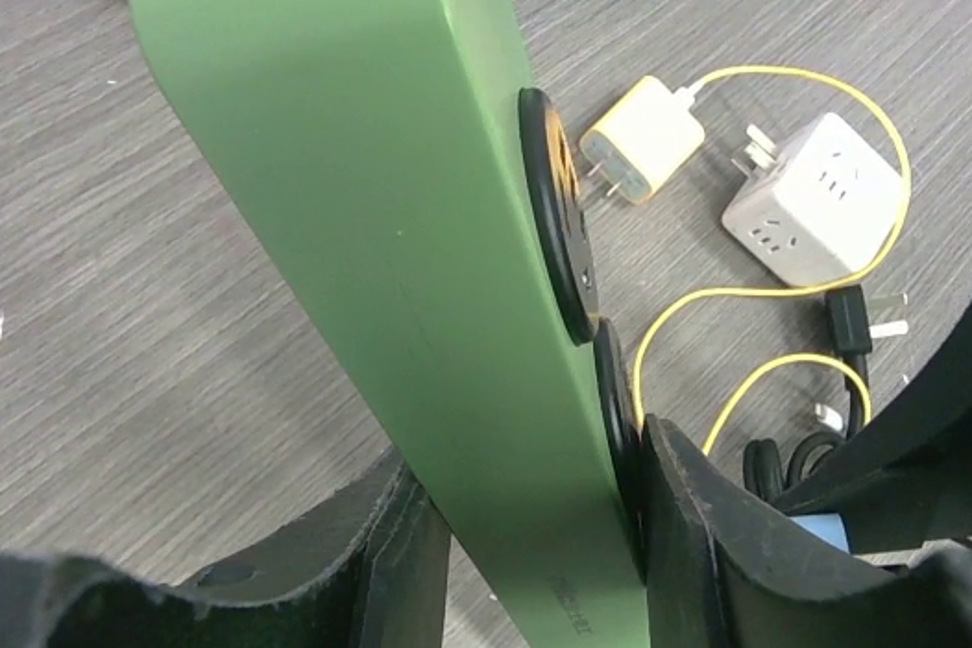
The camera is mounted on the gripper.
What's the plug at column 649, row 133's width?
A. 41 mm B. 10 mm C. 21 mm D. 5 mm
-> A
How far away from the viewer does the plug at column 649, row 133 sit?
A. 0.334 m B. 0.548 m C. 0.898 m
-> A
